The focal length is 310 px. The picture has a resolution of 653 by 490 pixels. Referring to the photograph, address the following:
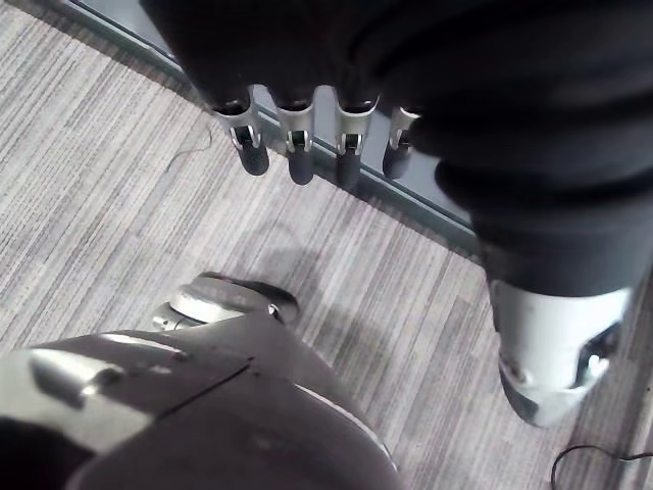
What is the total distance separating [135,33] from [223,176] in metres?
0.235

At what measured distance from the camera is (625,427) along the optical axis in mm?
669

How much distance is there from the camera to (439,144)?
0.067 m

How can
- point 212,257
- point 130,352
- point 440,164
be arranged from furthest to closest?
point 212,257 > point 130,352 > point 440,164

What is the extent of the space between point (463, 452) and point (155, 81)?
919 millimetres

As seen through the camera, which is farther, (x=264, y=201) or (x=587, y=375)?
(x=264, y=201)

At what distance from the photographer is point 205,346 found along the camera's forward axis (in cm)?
16.6

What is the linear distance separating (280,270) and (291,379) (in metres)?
0.419

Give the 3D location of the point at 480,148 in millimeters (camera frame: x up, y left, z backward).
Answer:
(21, -29, -61)

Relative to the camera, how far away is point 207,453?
0.094 m

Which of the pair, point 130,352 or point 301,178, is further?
point 301,178

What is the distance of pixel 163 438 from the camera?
0.092 metres

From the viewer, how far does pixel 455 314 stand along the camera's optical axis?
24.86 inches

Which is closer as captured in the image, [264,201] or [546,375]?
[546,375]

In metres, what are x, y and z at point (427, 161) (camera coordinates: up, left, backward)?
(0.149, -0.148, -0.503)

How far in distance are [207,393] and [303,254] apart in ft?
1.574

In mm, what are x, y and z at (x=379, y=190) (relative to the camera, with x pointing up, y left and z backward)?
(106, -73, -517)

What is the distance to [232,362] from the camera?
0.519ft

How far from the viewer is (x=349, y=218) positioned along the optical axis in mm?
618

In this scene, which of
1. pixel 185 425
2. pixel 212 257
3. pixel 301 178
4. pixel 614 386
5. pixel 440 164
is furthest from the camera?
pixel 614 386

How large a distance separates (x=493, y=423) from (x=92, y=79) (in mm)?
1002

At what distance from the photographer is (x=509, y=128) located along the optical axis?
0.182 feet

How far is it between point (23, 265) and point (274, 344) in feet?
1.789
